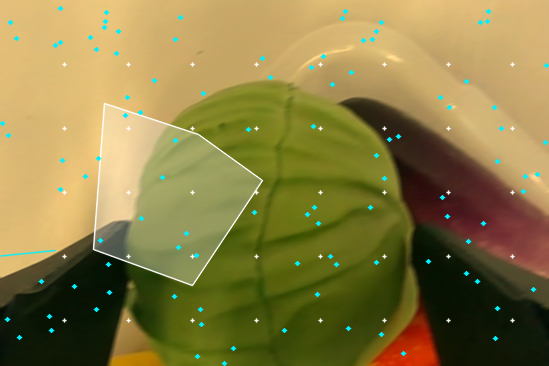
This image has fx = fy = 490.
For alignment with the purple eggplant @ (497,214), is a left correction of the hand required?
no
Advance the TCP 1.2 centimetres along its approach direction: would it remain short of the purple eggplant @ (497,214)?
yes
